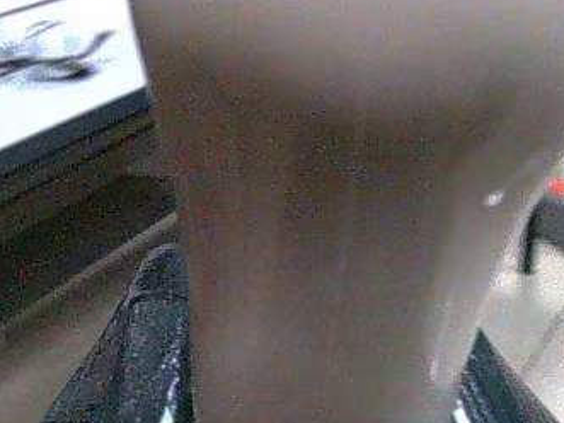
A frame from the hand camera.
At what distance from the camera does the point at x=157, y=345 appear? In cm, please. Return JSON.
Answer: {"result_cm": 6.5}
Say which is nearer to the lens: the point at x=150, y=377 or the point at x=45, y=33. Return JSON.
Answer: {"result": "point at x=150, y=377"}
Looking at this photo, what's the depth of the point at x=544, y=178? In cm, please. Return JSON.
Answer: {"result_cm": 6.4}
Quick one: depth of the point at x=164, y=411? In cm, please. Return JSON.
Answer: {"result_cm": 6.0}
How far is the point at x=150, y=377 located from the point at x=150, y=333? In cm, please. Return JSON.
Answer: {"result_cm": 0.6}
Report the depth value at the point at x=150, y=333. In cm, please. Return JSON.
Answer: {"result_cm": 6.6}
